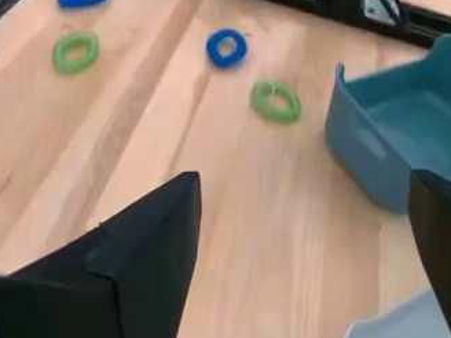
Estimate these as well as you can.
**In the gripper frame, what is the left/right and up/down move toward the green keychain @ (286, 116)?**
Aligning the claw with the green keychain @ (286, 116) in gripper coordinates takes 1.7 centimetres to the right and 10.5 centimetres down.

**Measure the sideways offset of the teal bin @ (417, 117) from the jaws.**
16.5 centimetres to the right to line up with the teal bin @ (417, 117).

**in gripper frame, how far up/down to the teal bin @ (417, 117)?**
For the arm to point straight at the teal bin @ (417, 117), its up/down shift in the gripper's own frame is 12.2 centimetres down.

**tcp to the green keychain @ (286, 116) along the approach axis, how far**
32.1 centimetres from the fingertips.

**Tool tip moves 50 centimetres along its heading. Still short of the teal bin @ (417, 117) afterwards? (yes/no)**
No

